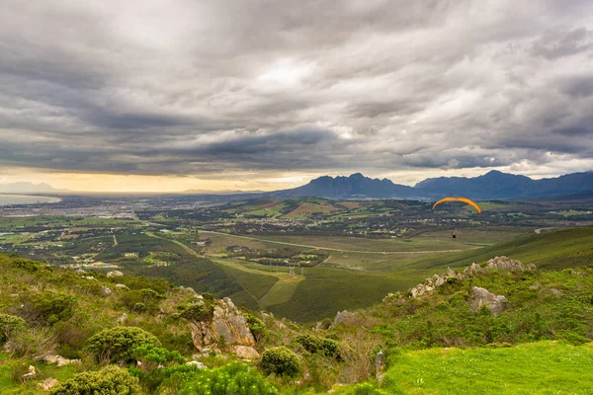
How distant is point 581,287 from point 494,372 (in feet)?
145

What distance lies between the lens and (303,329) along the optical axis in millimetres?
64062

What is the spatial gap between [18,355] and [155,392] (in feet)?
35.1

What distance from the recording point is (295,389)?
74.3 feet

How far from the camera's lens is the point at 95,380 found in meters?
14.8

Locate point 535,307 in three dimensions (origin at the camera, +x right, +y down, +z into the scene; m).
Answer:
(37.33, 17.24, 44.00)

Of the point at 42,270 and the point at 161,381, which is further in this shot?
the point at 42,270

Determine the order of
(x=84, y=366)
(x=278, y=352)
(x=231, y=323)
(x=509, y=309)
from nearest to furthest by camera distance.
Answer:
(x=84, y=366)
(x=278, y=352)
(x=231, y=323)
(x=509, y=309)

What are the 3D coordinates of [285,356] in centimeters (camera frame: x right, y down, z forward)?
(-101, 1424, 2509)

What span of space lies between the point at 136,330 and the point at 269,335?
22019 mm

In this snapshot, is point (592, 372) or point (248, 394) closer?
point (248, 394)

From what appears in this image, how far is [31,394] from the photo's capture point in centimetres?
1514

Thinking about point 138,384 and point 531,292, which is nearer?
point 138,384

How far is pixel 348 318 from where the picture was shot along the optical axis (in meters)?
66.1

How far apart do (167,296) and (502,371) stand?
50.5 metres

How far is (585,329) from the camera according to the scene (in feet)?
109

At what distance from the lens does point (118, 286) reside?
4997 centimetres

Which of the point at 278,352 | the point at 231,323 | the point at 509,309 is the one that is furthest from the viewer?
the point at 509,309

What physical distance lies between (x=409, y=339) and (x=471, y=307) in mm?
18103

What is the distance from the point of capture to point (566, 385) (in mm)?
18891

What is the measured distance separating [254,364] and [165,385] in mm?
10918

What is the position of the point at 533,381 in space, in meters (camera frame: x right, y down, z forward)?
(16.67, 12.98, 19.81)

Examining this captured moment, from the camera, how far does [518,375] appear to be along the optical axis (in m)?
21.0
